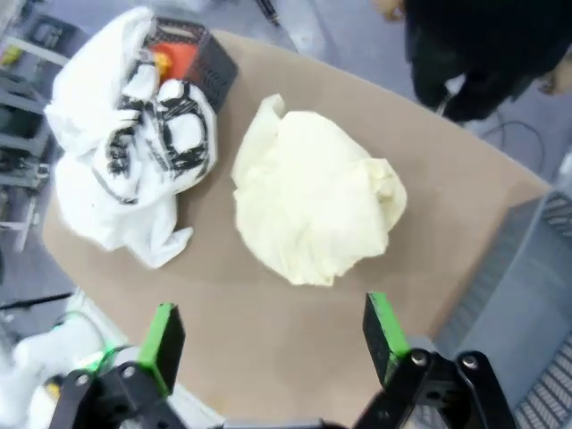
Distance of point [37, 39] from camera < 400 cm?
yes
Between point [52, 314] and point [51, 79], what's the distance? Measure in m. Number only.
1.856
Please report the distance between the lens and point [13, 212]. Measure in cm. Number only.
204.1
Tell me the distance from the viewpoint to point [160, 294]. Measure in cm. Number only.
53.2
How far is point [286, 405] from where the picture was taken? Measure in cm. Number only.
46.5
